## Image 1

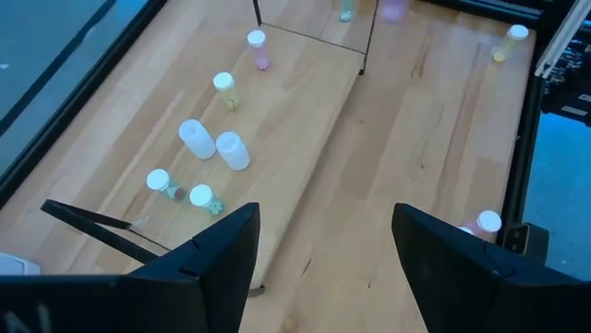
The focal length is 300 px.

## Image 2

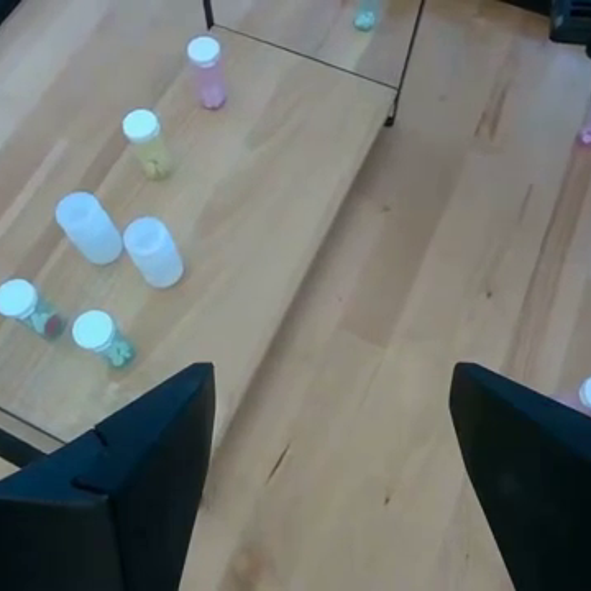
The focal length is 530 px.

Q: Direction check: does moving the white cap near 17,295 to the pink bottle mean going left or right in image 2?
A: right
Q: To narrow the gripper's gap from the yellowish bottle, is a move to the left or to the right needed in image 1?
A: left
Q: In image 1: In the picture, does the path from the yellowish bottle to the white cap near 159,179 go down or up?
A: down
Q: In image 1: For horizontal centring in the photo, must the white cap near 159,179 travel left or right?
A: right
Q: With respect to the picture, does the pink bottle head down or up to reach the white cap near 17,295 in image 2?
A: down
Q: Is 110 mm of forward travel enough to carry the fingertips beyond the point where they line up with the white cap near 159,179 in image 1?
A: no
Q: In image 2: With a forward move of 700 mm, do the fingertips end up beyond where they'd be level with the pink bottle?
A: yes
